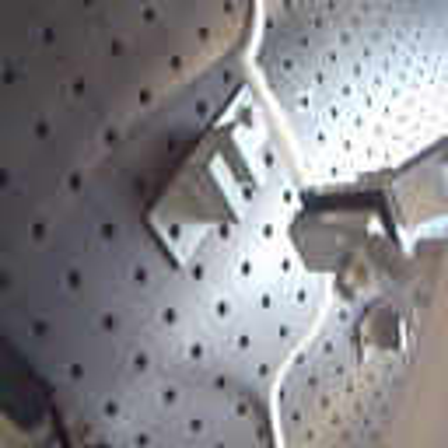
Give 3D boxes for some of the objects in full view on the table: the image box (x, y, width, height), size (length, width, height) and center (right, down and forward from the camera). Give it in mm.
gray metal bracket: [147, 88, 123, 178]; [88, 31, 30]; [1, -22, 197] mm

